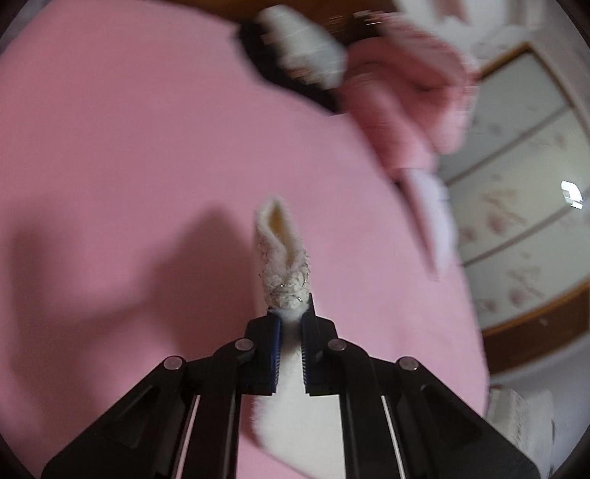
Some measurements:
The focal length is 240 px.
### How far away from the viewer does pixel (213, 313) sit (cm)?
Approx. 17.8 cm.

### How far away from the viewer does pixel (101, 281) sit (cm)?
Approx. 12.5 cm.

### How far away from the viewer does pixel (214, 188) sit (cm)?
Approx. 23.0 cm.

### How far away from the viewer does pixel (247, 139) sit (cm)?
Approx. 29.5 cm.

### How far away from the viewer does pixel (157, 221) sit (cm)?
Approx. 17.7 cm.

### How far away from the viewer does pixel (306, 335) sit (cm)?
Approx. 9.1 cm.

